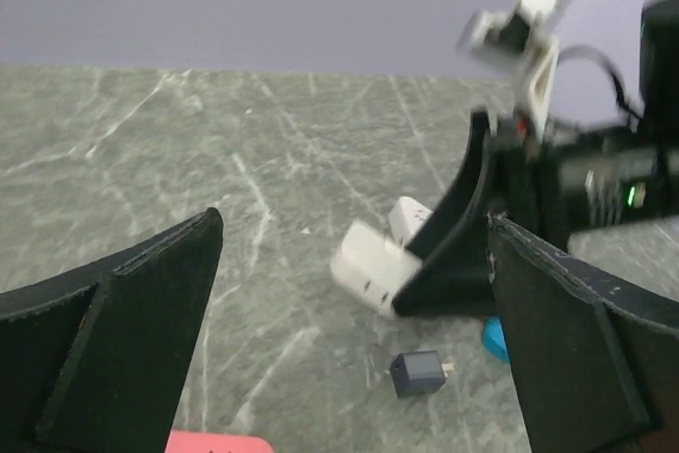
The true width of the white plug at [371, 267] is 1.8 inches.
Comparing the small grey plug at [416, 372] and the white plug at [371, 267], the smaller distance from the camera belongs to the white plug.
The direct distance between the white plug at [371, 267] and the small grey plug at [416, 372] works out to 5.6 inches.
